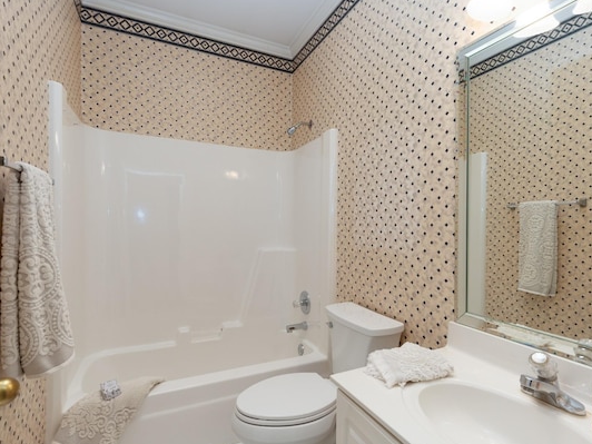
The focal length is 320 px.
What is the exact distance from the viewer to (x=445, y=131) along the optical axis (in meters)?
1.19

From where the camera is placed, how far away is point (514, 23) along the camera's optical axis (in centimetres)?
98

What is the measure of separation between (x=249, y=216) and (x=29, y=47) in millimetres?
1566

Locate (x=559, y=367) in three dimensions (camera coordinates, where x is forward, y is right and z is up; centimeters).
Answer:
(80, 70, -39)

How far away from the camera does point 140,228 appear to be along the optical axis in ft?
7.35

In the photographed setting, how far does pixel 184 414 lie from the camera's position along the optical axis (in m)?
1.60

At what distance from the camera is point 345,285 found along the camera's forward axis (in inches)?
72.5

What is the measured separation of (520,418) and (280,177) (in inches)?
85.4

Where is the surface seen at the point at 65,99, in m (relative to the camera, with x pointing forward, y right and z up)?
(1.56, -1.09, 0.58)

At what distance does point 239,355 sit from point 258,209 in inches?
44.1

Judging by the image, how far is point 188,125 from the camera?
2400mm

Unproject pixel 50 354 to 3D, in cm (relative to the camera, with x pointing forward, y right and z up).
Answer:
(93, -69, -38)

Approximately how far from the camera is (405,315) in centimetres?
137

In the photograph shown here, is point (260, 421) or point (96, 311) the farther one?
point (96, 311)

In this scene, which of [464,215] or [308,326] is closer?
[464,215]

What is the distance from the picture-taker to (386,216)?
4.92 ft

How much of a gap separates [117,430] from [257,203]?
163 centimetres

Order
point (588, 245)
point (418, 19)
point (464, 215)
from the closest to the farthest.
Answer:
point (588, 245), point (464, 215), point (418, 19)

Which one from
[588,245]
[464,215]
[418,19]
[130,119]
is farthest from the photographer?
[130,119]

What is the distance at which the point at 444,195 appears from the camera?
1184mm

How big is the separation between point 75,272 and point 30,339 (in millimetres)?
1115

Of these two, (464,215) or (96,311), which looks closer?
(464,215)

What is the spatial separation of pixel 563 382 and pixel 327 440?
922 millimetres
